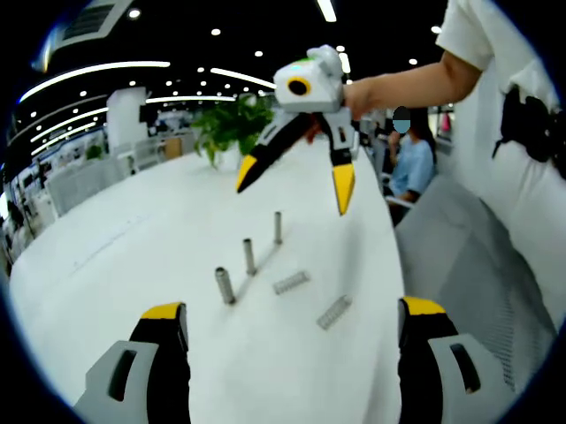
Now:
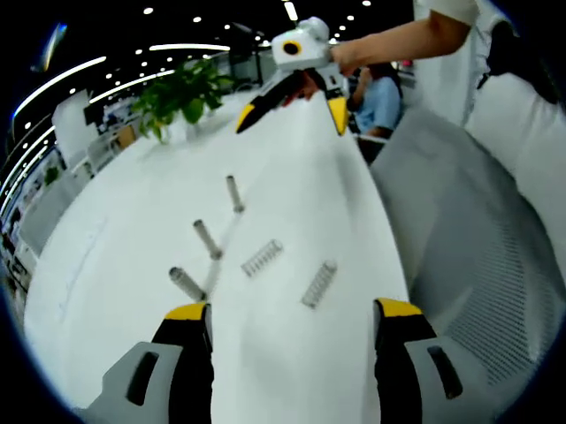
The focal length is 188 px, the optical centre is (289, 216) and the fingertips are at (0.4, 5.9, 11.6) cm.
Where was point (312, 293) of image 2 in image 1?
[327, 318]
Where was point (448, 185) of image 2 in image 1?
[460, 249]
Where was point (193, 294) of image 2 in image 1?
[226, 297]
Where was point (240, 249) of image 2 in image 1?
[274, 272]
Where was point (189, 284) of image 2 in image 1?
[227, 288]
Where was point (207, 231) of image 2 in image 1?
[252, 250]
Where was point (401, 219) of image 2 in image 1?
[416, 285]
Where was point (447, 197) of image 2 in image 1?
[456, 258]
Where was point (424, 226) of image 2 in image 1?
[433, 287]
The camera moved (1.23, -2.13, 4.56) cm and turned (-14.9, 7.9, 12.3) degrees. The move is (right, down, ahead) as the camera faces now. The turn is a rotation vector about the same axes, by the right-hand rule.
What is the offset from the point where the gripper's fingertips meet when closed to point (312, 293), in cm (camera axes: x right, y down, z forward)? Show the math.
Same point in image 1: (327, 318)
Lens distortion: too large to triangulate
Depth by eye ≈ 17.5 cm
Right of the camera ≈ 2.3 cm
Down from the camera ≈ 7.7 cm
From the fingertips = (right, down, depth) - fingertips = (2.3, 7.7, 17.5) - (0.4, 5.9, 11.6) = (1.9, 1.8, 5.9) cm
Would the fingertips close on that exact spot? no
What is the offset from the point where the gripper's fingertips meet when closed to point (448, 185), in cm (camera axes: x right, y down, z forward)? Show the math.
Same point in image 1: (460, 249)
Lens distortion: too large to triangulate
Depth by eye ≈ 18.2 cm
Right of the camera ≈ 21.4 cm
Down from the camera ≈ -4.1 cm
From the fingertips = (right, down, depth) - fingertips = (21.4, -4.1, 18.2) - (0.4, 5.9, 11.6) = (21.0, -10.0, 6.6) cm
Would the fingertips close on that exact spot? no
